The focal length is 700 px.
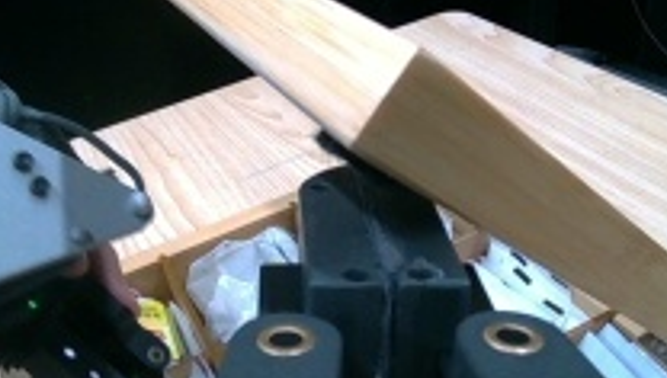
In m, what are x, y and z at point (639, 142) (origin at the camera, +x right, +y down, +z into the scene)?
(0.210, -0.032, 0.487)

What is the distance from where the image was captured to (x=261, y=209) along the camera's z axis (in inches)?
13.59

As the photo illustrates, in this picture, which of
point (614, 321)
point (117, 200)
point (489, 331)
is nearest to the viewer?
point (489, 331)

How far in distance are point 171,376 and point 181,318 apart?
50 millimetres

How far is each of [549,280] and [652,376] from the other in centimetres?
6.4

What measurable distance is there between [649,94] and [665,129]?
0.175 feet

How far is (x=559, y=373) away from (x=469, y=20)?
0.660m

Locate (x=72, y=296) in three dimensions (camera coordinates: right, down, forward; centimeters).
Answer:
(-7.7, 3.1, 20.1)

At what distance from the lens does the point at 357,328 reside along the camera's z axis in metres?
0.080

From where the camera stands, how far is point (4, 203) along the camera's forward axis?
15.5 cm

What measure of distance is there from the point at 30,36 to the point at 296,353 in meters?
1.050

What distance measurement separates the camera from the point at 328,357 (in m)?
0.068

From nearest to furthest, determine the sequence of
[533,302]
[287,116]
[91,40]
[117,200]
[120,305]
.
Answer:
[117,200]
[120,305]
[533,302]
[287,116]
[91,40]

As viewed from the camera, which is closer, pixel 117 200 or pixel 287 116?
pixel 117 200

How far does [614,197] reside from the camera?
443 millimetres

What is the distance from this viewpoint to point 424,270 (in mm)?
83

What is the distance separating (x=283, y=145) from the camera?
0.537 metres

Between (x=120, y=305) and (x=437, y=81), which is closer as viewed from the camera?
(x=437, y=81)

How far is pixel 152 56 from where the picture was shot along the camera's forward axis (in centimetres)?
111.3

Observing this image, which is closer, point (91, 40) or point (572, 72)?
point (572, 72)

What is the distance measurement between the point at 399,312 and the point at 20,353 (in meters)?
0.148

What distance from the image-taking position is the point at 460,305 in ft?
0.263

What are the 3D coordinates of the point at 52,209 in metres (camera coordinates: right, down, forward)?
(-0.067, 0.005, 0.162)
